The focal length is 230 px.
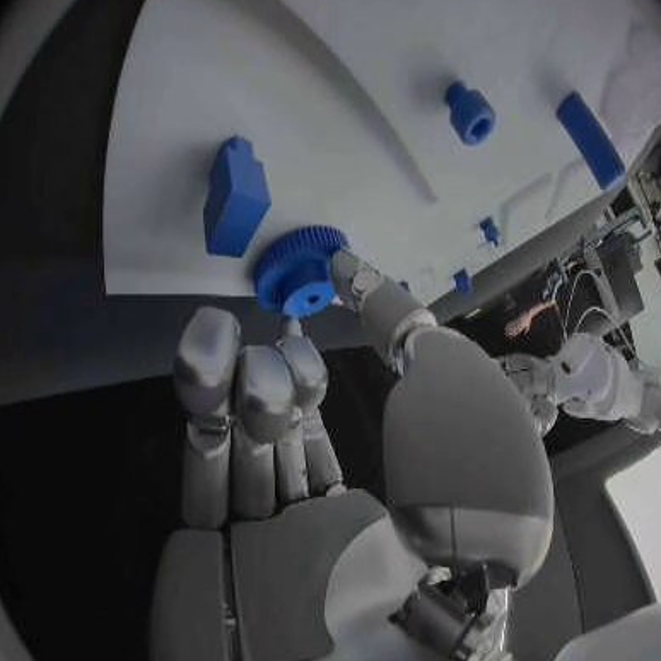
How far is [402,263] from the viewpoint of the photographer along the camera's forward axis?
19.5 centimetres

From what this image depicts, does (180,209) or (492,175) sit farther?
(492,175)

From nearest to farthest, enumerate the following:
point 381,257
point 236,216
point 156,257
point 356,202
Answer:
1. point 236,216
2. point 156,257
3. point 356,202
4. point 381,257

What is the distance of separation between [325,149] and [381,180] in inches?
1.38

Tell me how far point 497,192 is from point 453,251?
0.078 metres

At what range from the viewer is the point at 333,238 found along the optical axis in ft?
0.389

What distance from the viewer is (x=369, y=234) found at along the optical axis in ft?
0.463

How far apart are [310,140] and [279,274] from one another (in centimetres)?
5.7

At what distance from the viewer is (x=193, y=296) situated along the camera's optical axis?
0.423 feet

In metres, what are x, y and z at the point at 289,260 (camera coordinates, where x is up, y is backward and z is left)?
(0.028, -0.112, 0.020)

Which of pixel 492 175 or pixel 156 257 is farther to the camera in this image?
pixel 492 175

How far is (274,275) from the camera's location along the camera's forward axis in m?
0.117

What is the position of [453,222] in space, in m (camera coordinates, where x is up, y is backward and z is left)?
(0.070, -0.159, -0.095)

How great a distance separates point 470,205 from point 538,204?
9.2 centimetres

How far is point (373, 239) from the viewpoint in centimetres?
14.6

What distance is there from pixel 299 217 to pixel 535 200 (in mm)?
200

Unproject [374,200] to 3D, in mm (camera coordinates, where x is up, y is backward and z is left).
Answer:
(56, -114, -23)

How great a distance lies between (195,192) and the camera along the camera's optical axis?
0.238ft

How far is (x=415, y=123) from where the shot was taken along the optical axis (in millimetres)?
70

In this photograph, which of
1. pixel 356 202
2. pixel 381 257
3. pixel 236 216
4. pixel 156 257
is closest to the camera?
pixel 236 216

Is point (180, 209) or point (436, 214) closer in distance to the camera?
point (180, 209)

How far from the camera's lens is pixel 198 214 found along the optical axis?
0.081 metres

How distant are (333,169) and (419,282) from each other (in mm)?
194
